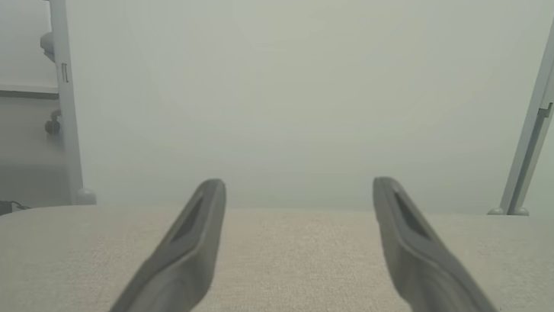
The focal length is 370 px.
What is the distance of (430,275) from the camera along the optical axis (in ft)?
0.236

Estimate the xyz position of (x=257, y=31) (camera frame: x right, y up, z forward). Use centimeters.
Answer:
(-3.5, 24.1, 73.6)

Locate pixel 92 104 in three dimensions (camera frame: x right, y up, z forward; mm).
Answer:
(-377, 106, 794)

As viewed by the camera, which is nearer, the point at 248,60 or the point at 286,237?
the point at 286,237

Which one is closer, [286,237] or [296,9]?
[286,237]

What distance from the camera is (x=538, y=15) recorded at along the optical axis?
714 mm

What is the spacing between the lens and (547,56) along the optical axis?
29.05 inches

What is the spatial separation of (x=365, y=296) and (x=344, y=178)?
51.2 centimetres

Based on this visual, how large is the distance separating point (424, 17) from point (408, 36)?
0.048 m

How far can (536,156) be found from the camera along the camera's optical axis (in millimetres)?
818

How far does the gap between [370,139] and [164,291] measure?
77.5cm

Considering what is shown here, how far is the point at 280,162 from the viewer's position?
82.7cm

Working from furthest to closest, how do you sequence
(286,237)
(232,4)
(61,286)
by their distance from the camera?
(232,4) → (286,237) → (61,286)

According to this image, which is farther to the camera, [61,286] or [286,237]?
[286,237]

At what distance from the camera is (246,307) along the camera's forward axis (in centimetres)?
31.8

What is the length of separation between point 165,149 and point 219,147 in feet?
0.379

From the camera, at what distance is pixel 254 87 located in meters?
0.774

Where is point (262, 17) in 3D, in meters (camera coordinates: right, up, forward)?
(-0.026, 0.267, 0.727)

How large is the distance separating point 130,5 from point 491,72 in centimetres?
73.7

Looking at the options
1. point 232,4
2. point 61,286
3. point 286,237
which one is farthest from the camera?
point 232,4

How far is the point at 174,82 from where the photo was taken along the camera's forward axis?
773mm

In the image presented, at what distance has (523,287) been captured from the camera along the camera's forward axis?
0.352 m

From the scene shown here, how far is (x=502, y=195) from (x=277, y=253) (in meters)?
0.703
